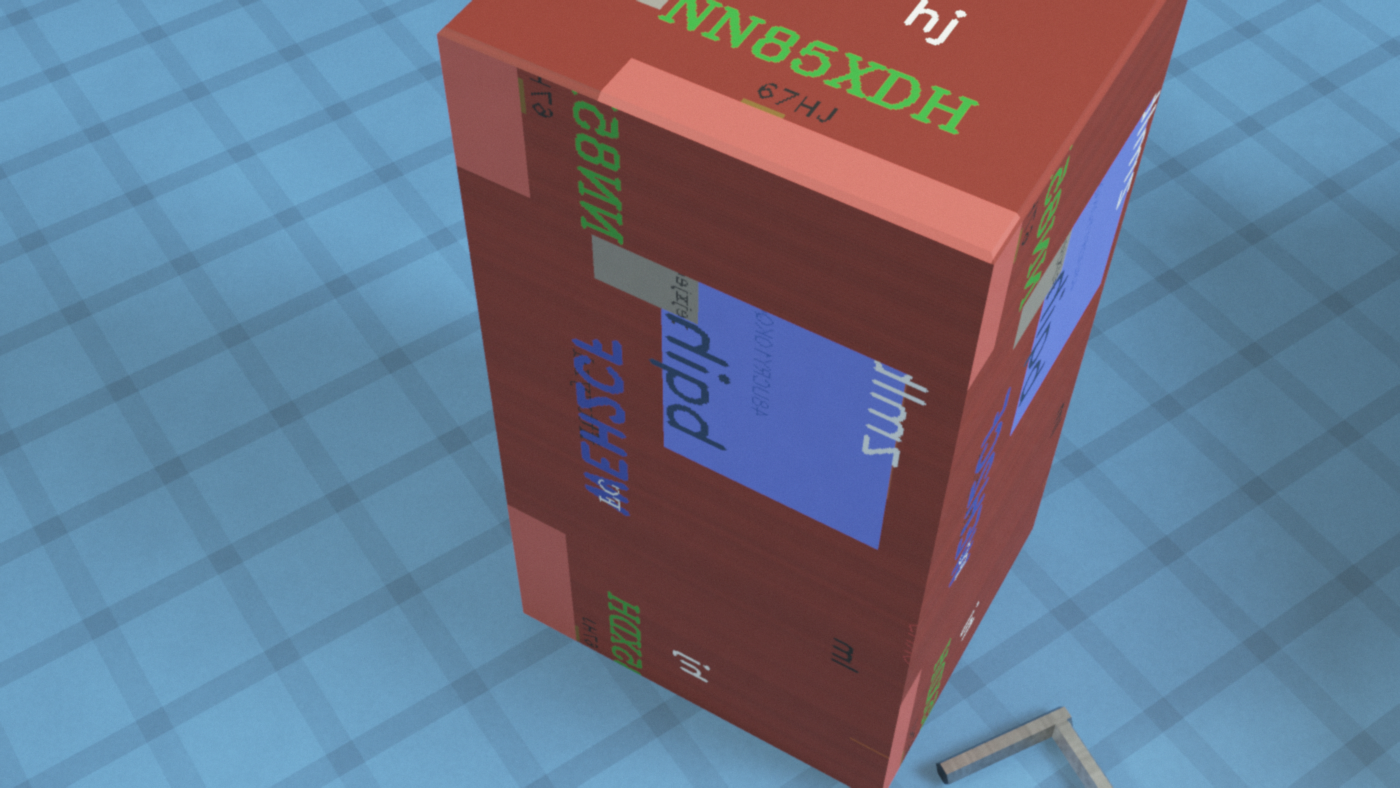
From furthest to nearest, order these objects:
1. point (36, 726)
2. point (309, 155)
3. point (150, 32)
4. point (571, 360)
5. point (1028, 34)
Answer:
point (150, 32)
point (309, 155)
point (36, 726)
point (571, 360)
point (1028, 34)

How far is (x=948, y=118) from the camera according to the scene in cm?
18.4

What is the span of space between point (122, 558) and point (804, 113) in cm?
17.7

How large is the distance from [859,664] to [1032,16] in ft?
0.323

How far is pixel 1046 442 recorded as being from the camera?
272 millimetres

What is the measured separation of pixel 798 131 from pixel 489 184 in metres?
0.045

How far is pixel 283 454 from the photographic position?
0.318m

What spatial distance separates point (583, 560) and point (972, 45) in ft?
0.372

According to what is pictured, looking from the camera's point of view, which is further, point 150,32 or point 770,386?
point 150,32

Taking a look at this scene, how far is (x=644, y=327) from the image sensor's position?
21.4 cm

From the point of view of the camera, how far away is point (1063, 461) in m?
0.318

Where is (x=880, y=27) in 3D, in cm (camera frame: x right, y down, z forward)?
(2.1, -4.2, 19.4)

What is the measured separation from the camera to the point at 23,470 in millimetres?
315

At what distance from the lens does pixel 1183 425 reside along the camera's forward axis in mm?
324

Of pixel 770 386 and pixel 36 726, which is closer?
pixel 770 386

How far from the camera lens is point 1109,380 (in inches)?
13.00

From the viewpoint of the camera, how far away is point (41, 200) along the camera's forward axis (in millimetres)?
359

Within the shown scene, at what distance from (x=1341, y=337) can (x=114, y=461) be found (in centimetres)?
24.1

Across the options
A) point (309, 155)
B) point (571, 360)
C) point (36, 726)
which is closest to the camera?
point (571, 360)

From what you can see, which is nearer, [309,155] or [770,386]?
[770,386]

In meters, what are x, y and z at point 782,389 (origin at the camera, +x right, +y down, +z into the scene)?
(0.010, -0.001, 0.207)

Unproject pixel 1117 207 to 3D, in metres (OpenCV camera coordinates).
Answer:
(0.058, -0.026, 0.233)

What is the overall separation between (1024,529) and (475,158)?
0.439 ft
